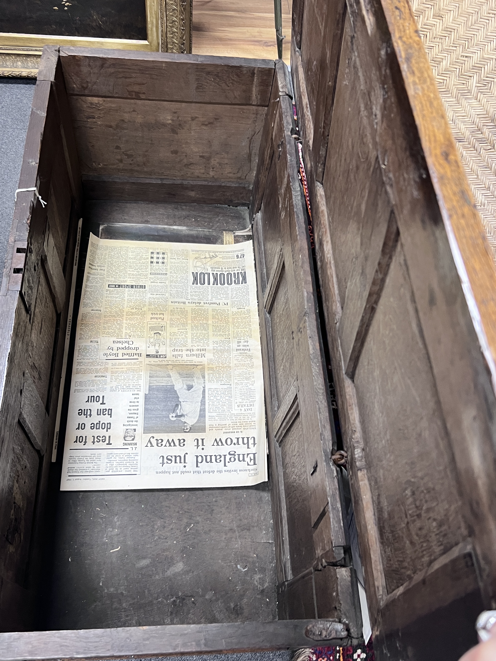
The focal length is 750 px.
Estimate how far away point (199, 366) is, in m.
1.568
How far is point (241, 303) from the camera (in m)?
1.656
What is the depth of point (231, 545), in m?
1.426
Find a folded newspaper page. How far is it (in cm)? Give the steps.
Pixel: (165, 369)
Edges: (157, 486), (175, 244)
Span in the image = √((175 − 157)² + (486 − 244)²) = 243 px
True span ≈ 50.0 cm
Distance from the camera = focal length × true span / span in the image = 750 × 50.0 / 243 = 154.3 cm
